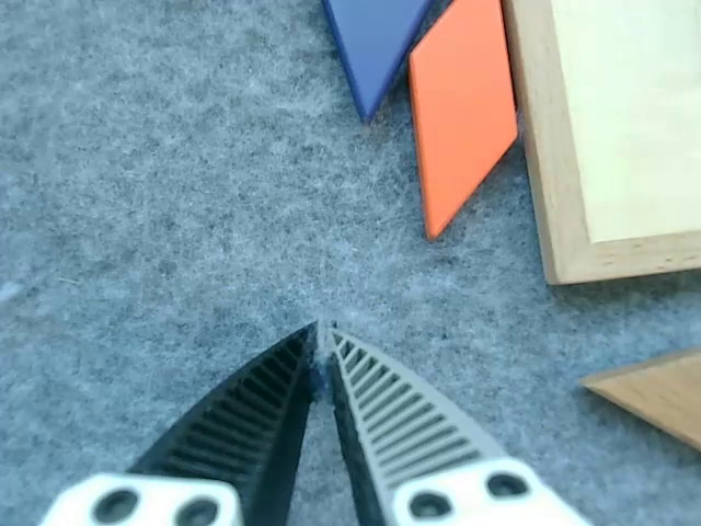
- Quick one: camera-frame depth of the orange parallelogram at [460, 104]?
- Somewhere near 12 cm.
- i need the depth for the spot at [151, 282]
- The spot at [151, 282] sits about 13 cm away.
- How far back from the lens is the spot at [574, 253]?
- The spot at [574, 253] sits about 12 cm away.
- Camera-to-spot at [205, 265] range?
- It's 13 cm away.
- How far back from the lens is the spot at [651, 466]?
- It's roughly 12 cm from the lens.
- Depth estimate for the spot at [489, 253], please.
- That's 13 cm.
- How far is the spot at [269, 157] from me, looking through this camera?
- I'd say 13 cm.
